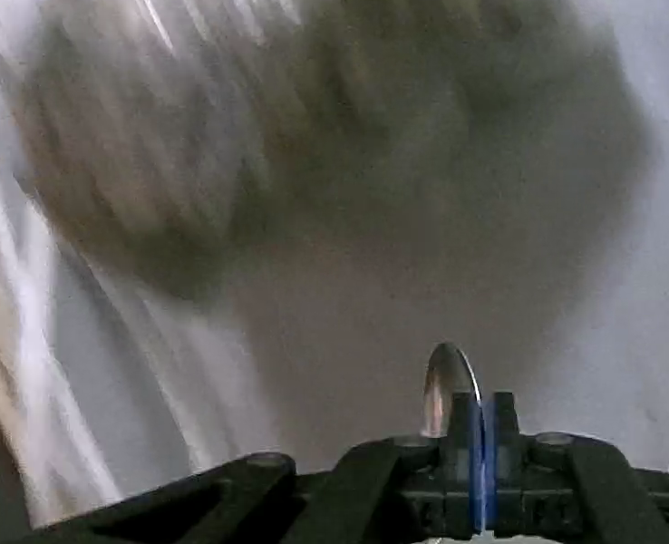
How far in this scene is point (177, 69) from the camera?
9.16 inches

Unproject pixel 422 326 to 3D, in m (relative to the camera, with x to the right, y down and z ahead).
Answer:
(0.051, 0.032, 0.391)

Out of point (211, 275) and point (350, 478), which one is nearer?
point (350, 478)

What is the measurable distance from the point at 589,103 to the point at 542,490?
0.239 metres

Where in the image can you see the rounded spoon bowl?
[447,390]

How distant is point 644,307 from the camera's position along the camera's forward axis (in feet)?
0.980

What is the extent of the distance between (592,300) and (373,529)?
27.0 centimetres

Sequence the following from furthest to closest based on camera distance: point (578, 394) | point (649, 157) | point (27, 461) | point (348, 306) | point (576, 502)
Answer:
point (27, 461), point (348, 306), point (578, 394), point (649, 157), point (576, 502)

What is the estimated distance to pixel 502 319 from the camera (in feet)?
1.160

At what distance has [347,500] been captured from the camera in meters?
0.080

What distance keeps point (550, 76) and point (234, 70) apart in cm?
15.2

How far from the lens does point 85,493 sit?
556 mm

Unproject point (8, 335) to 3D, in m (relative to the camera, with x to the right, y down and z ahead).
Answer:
(-0.284, 0.054, 0.530)

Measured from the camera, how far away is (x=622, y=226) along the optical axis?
292 millimetres

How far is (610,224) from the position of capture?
0.296 meters

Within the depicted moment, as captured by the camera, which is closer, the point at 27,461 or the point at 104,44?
the point at 104,44

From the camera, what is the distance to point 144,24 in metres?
0.232

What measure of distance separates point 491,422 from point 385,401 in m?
0.331
